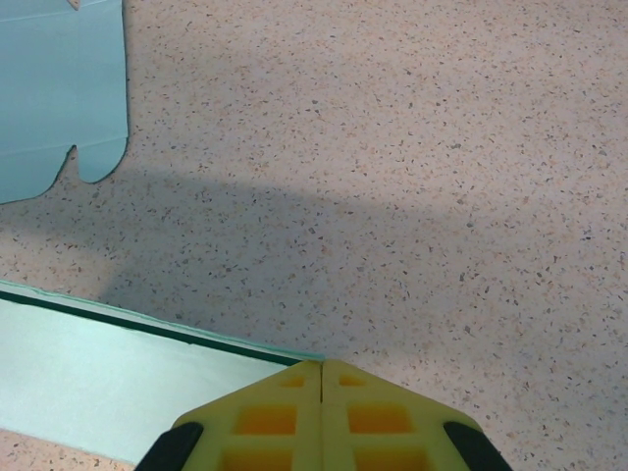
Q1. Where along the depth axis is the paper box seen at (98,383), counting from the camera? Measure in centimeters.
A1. About 12 cm.

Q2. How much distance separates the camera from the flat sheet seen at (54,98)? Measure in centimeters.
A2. Roughly 30 cm from the viewpoint.

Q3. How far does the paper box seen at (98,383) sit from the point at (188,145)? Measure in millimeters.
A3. roughly 198 mm

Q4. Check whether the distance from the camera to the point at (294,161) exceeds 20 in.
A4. no

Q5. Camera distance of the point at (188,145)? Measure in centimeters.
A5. It's roughly 28 cm from the lens.

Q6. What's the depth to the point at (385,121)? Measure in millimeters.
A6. It's roughly 282 mm from the lens.

